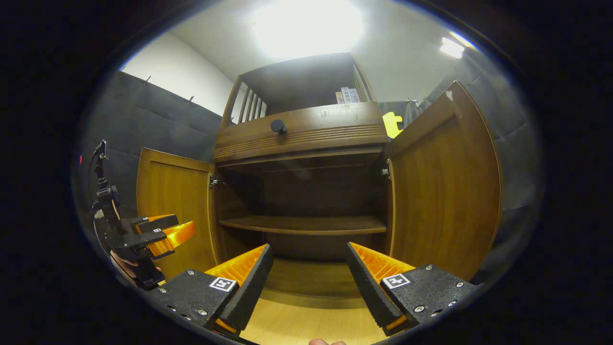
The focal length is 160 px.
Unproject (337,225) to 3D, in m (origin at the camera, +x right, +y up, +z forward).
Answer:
(0.079, -0.145, 0.376)

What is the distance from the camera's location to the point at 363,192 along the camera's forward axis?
56.0 cm

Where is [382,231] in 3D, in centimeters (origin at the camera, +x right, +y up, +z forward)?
(16.1, -13.4, 28.0)

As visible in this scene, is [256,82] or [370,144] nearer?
[370,144]

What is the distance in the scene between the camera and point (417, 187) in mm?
172

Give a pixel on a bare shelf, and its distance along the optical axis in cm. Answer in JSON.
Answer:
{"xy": [301, 224], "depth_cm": 40.8}

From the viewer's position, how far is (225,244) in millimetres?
395

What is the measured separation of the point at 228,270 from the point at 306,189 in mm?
544

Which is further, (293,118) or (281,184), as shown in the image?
(281,184)

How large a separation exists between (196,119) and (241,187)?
113.1cm

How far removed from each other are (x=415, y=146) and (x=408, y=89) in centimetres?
144.7

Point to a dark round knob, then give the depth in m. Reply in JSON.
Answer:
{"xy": [278, 126], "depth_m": 0.338}

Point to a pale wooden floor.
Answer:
(306, 321)

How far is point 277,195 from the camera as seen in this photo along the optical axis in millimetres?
656

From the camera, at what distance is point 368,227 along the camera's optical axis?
0.307m

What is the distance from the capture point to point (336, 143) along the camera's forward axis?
326 millimetres

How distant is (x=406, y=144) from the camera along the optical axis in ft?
0.624

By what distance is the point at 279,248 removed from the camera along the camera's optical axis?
0.625 metres

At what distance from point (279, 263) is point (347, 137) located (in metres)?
0.606
